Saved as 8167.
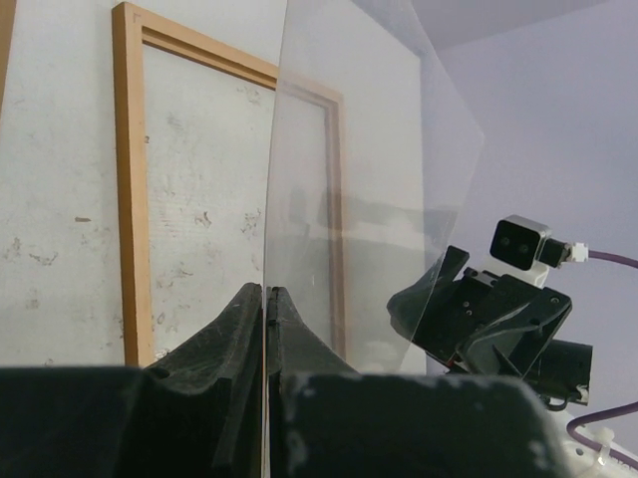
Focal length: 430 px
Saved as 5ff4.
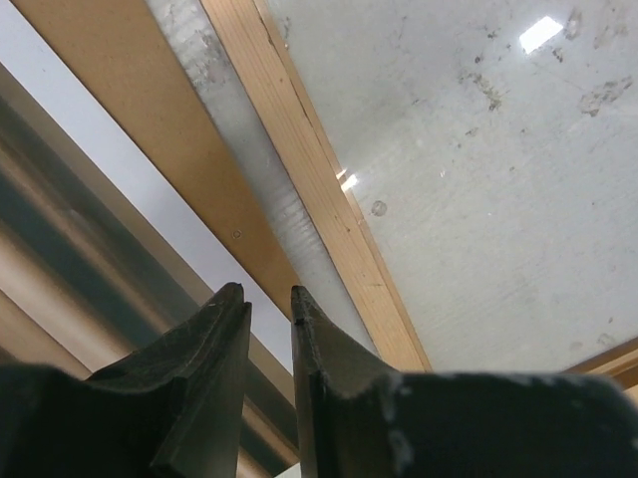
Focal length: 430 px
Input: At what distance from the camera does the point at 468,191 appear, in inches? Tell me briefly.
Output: Roughly 7.4 in.
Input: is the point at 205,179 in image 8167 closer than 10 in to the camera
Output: No
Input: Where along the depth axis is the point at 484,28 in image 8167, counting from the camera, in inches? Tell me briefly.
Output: Approximately 33.6 in.
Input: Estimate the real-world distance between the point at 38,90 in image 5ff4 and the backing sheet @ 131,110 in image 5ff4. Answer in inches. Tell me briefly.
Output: Just about 1.2 in.
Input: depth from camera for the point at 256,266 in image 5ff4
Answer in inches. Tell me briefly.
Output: Looks like 7.0 in.
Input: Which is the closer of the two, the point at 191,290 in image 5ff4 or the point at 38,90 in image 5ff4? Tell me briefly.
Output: Looks like the point at 38,90 in image 5ff4.
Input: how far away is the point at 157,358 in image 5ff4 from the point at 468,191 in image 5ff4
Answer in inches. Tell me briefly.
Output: ~5.9 in
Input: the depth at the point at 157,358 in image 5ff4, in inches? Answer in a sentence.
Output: I'd say 3.1 in.
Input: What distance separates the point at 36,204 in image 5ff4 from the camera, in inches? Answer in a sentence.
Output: I'd estimate 6.0 in.
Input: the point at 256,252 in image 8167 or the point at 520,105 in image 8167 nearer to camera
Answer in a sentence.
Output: That's the point at 256,252 in image 8167.
